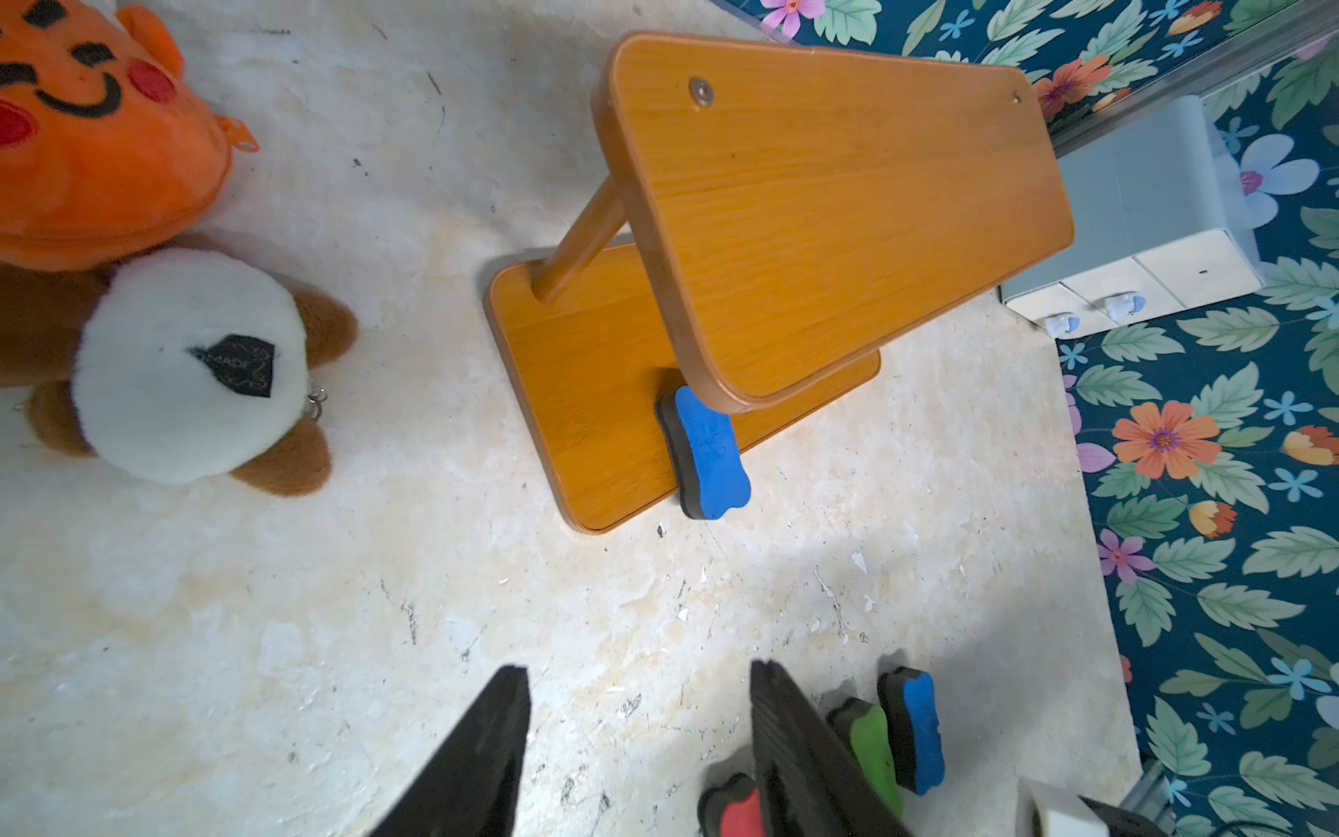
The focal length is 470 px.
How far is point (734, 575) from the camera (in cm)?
29.3
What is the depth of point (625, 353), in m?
0.27
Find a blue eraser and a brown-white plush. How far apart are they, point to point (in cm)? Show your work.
Blue eraser: at (713, 486), depth ≈ 25.4 cm
Brown-white plush: at (164, 350), depth ≈ 14.6 cm
Offset across the image ≈ 19.5 cm
Depth offset = 25.4 − 14.6 = 10.8 cm
Distance = √(offset across the image² + depth offset²) = √(19.5² + 10.8²) = 22.3 cm
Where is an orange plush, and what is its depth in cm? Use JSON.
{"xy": [114, 146], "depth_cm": 13.7}
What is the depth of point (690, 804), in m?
0.25
